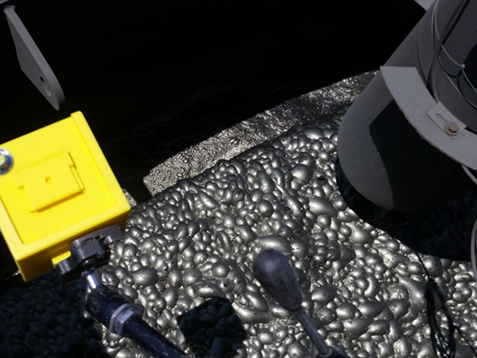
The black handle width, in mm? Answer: 30 millimetres
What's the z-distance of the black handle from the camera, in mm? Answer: 647 millimetres
